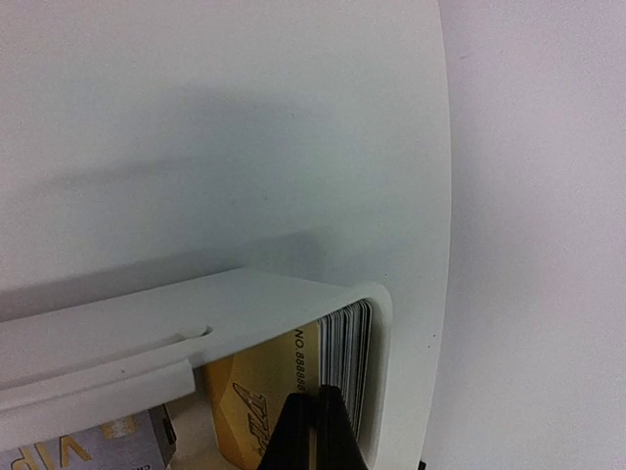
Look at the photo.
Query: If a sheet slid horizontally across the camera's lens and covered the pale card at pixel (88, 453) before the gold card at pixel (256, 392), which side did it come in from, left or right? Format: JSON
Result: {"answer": "left"}
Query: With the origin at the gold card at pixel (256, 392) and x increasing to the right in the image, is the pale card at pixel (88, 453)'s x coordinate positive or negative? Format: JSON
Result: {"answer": "negative"}
